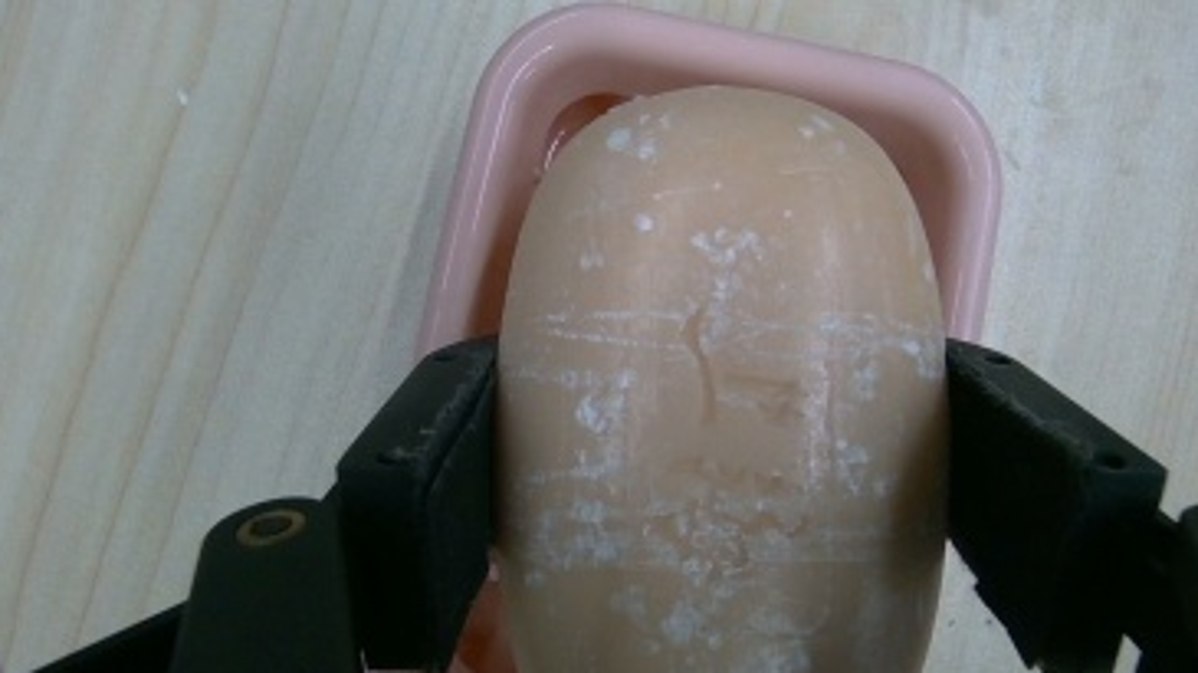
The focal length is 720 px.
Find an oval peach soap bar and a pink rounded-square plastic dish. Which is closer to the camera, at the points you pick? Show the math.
Oval peach soap bar: at (723, 415), depth ≈ 7.3 cm
Pink rounded-square plastic dish: at (589, 54), depth ≈ 11.4 cm
Compare the depths: 7.3 < 11.4
Closer: oval peach soap bar
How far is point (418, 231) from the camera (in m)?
0.14
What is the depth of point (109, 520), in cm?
14.0
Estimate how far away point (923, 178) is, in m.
0.12
